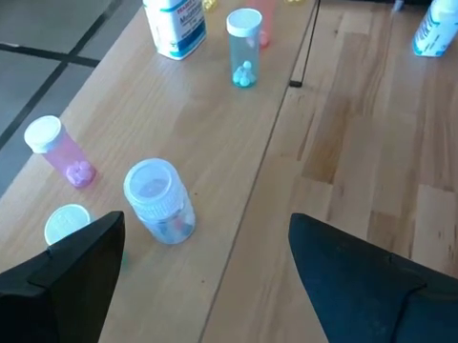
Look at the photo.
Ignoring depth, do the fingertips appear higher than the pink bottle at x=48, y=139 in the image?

No

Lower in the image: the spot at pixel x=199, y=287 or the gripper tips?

The spot at pixel x=199, y=287

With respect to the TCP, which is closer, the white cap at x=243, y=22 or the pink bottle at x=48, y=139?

The pink bottle

